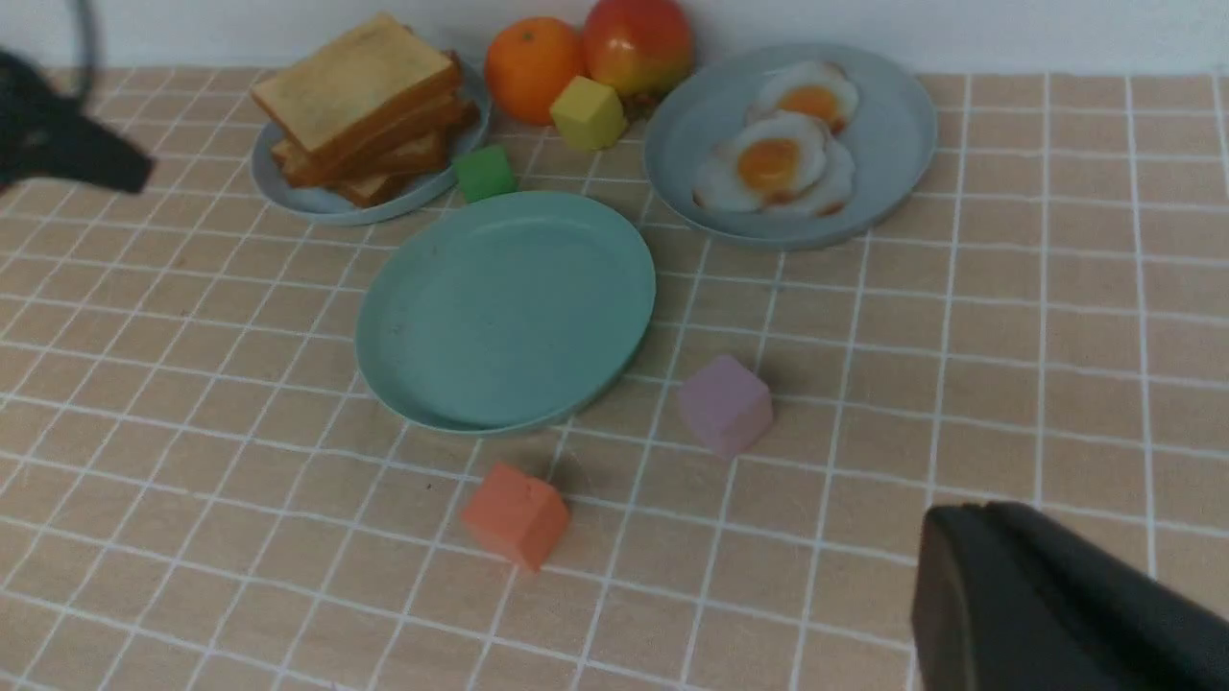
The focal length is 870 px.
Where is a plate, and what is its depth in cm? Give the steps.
Position in the image: (505, 313)
Opposite edges: (355, 336), (655, 291)
Apparent span = sqrt((655 - 355)^2 + (336 - 291)^2) = 303 px
Physical span: about 18.4 cm
Depth = focal length * physical span / apparent span = 870 * 18.4 / 303 = 52.8 cm
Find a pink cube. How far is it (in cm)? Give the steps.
Position in the image: (723, 396)
Opposite edges: (697, 373), (756, 439)
Apparent span = sqrt((756 - 697)^2 + (439 - 373)^2) = 89 px
Physical span: about 4.6 cm
Depth = focal length * physical span / apparent span = 870 * 4.6 / 89 = 45.0 cm
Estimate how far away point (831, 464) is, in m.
0.444
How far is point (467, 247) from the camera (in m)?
0.578
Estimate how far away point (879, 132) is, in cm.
57.2
